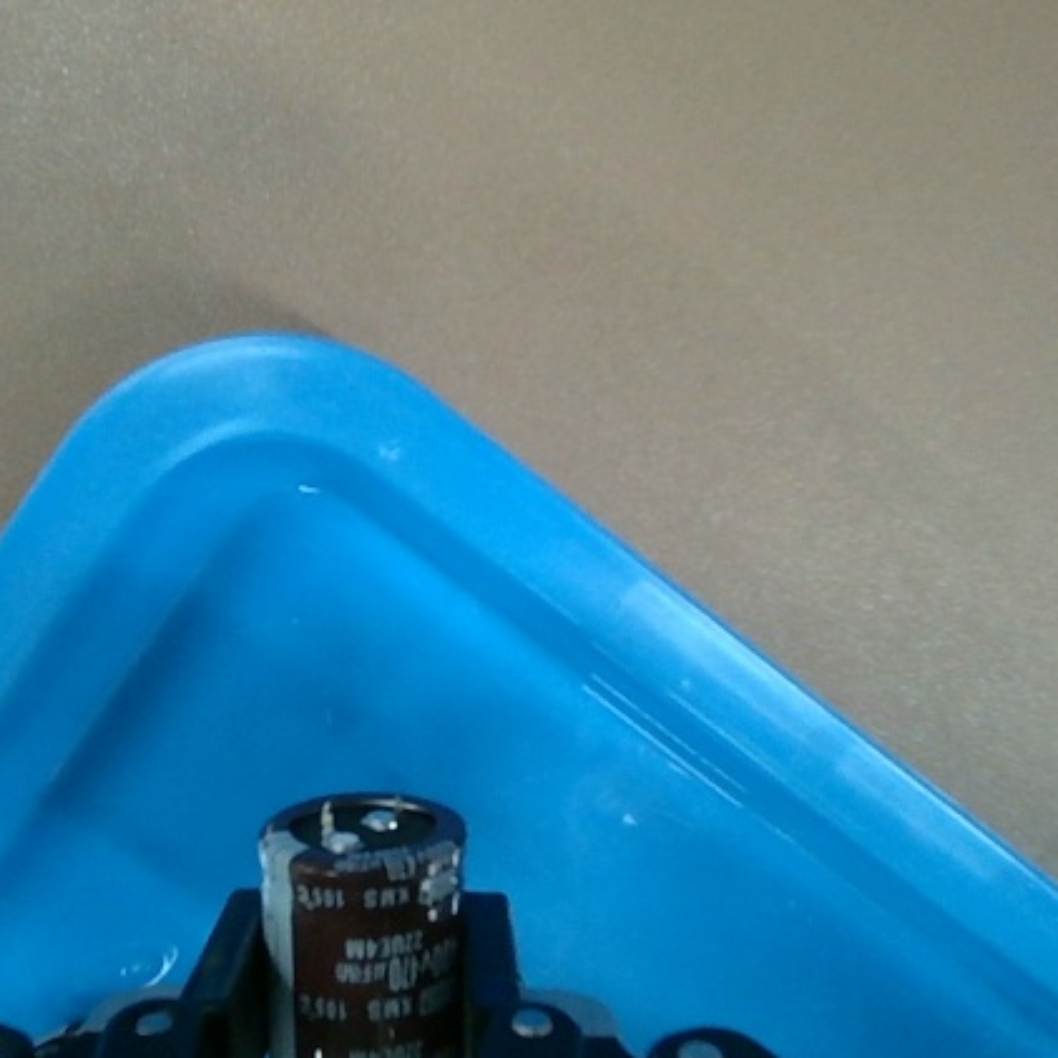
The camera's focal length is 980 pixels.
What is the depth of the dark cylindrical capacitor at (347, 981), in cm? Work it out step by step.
Physical span: about 2.6 cm
Endpoints: (275, 981), (461, 981)
Span in pixels = 461 - 275 = 186 px
Depth = focal length * physical span / span in pixels = 980 * 2.6 / 186 = 13.7 cm
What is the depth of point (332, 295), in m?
0.160
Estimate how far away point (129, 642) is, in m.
0.165
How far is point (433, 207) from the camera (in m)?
0.157
